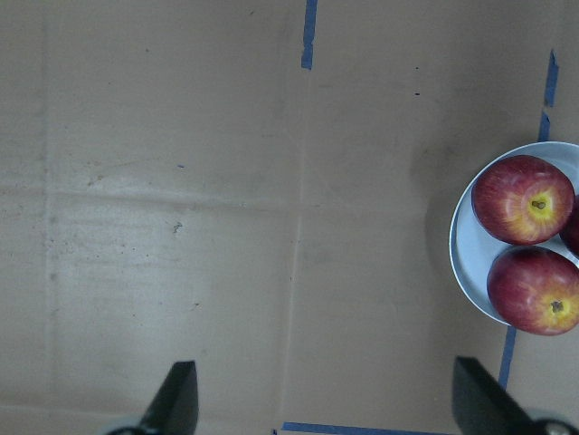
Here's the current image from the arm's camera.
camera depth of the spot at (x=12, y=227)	0.423m
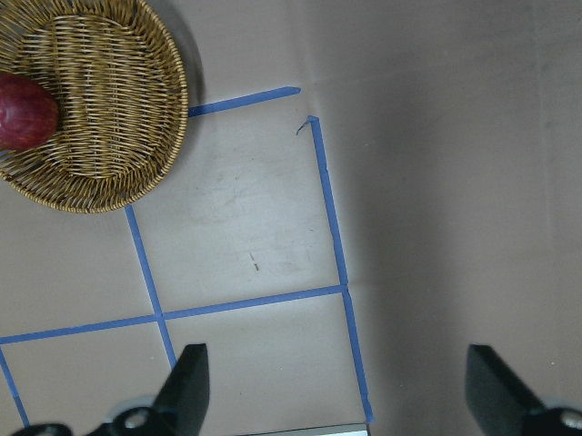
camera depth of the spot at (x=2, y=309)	0.550m
